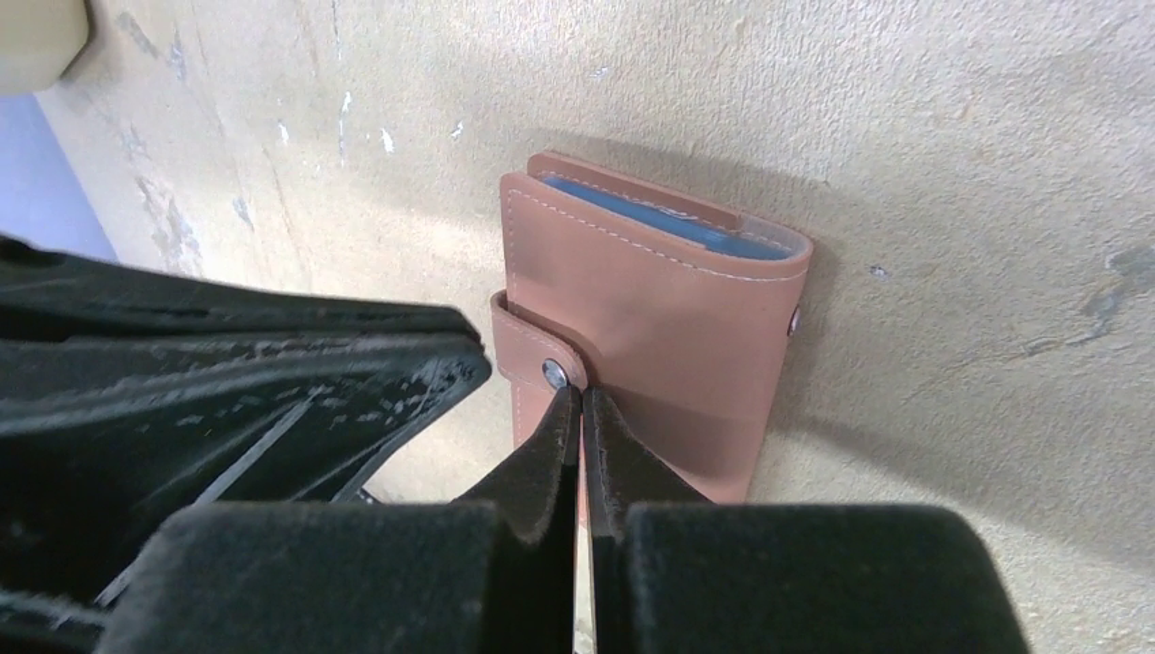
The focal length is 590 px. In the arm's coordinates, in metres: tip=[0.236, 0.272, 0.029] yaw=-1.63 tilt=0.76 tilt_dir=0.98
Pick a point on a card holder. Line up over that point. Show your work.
Card holder: pixel (655, 314)
Where the gripper would land: (633, 360)
Gap right in the image ≈ 0.019 m
Gap up in the image ≈ 0.030 m
Image right, in the arm's axes = (cos(yaw), sin(yaw)) = (cos(-1.63), sin(-1.63)) = (-0.059, -0.998)
Image up, in the arm's axes = (-sin(yaw), cos(yaw)) = (0.998, -0.059)
Move = gap right × image right + gap up × image up = 0.019 × (-0.059, -0.998) + 0.030 × (0.998, -0.059) = (0.029, -0.021) m
New position = tip + move = (0.236, 0.272) + (0.029, -0.021) = (0.265, 0.251) m
Distance to move = √(0.029² + (-0.021)²) = 0.036 m
Lined up before the move (within 0.02 m)? 0.036 ≥ 0.02, so no
